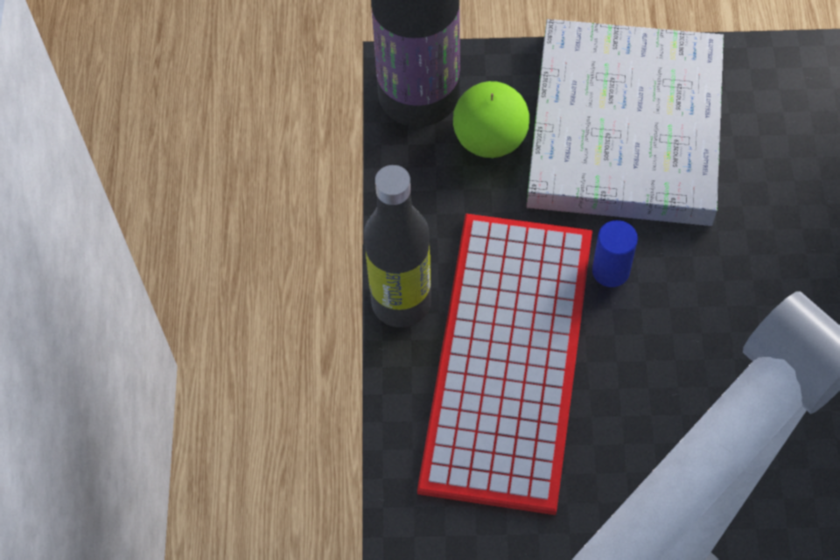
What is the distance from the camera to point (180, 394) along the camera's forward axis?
7.766ft

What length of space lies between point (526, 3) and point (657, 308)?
4.581ft

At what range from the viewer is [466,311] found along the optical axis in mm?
1423

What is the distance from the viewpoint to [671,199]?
145.9 cm

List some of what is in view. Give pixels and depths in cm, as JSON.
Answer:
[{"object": "keyboard", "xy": [507, 365], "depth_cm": 139.8}, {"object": "bottle", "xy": [397, 252], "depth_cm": 130.5}]

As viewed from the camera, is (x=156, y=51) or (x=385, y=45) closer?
(x=385, y=45)

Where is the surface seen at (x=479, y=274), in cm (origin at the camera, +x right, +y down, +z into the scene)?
(6.0, -0.6, 144.2)

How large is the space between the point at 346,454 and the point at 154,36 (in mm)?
917

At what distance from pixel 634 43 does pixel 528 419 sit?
0.44 m

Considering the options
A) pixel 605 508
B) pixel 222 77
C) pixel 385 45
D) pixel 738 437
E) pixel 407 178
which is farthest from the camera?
pixel 222 77

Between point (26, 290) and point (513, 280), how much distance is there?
1.687 feet

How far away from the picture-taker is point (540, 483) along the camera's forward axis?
133.9 cm

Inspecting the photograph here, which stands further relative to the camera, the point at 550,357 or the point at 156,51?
the point at 156,51

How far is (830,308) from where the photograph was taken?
4.707ft

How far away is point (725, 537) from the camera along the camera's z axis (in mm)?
1329

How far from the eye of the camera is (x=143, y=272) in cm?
247.3

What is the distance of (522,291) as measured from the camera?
143.2cm

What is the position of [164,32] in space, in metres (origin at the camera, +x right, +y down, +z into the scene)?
(-0.480, -0.464, 2.709)
